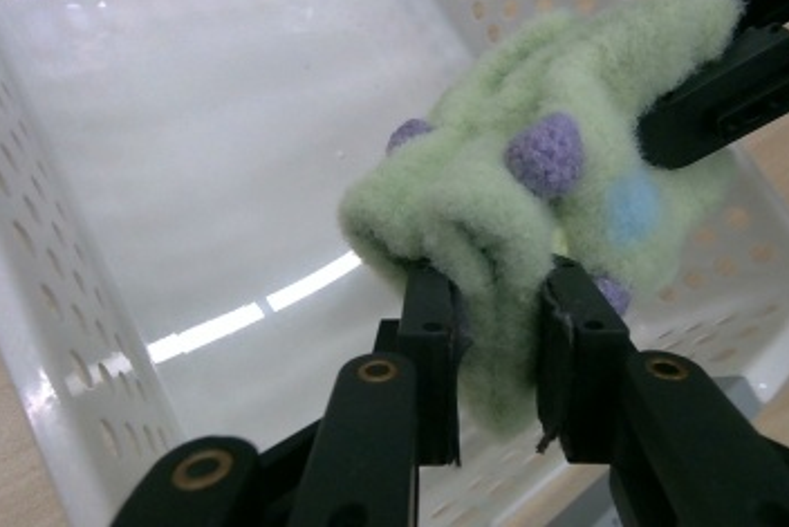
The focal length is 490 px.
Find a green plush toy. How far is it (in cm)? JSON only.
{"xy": [539, 202], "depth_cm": 9.2}
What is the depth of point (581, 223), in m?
0.096
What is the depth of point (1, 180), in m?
0.105
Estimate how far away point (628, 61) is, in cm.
10.1
